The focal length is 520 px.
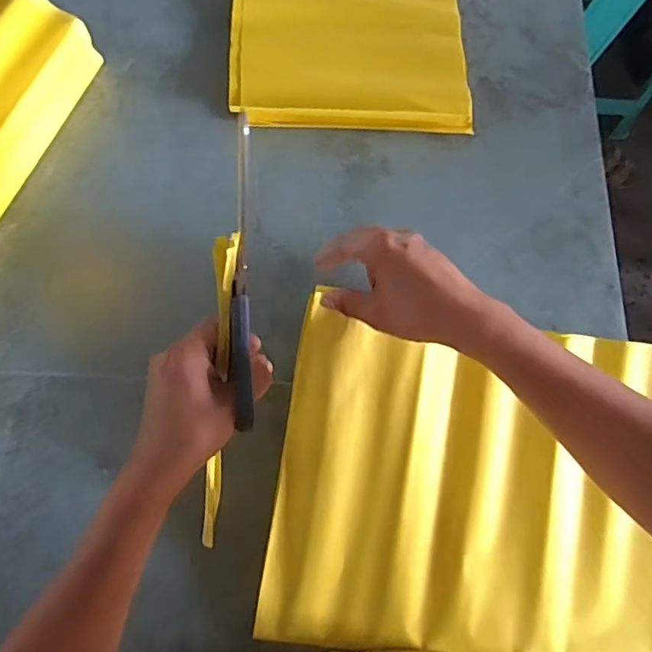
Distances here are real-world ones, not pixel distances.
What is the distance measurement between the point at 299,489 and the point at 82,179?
0.378 meters

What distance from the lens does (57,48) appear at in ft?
1.683

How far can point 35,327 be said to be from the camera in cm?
48.9

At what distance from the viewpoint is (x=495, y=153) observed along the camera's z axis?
0.594 m

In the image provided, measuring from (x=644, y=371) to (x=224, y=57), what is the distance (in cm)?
53.4

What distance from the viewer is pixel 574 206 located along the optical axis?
580 millimetres

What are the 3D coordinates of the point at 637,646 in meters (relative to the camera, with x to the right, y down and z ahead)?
(0.264, 0.272, 0.449)

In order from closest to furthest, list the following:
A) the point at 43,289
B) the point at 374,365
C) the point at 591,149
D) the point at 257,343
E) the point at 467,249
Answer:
the point at 257,343
the point at 374,365
the point at 43,289
the point at 467,249
the point at 591,149

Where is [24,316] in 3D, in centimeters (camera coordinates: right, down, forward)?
(-28.8, -0.9, 49.0)

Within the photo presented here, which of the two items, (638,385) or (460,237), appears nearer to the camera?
(638,385)

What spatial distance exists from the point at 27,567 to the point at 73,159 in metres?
0.392

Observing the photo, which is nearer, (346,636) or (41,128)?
(346,636)

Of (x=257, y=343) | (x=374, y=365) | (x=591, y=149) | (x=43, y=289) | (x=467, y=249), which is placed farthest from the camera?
(x=591, y=149)

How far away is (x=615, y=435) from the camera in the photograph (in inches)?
11.80

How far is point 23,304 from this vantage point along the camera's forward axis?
493mm

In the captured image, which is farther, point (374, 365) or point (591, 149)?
point (591, 149)

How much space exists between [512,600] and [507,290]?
0.288 meters

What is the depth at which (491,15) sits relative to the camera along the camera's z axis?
0.655 m

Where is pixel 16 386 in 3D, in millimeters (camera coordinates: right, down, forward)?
(-287, 56, 475)

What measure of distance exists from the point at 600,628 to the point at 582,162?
1.545 ft

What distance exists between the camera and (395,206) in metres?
0.561

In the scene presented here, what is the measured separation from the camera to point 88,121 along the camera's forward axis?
1.807ft

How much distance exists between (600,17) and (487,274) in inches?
48.03
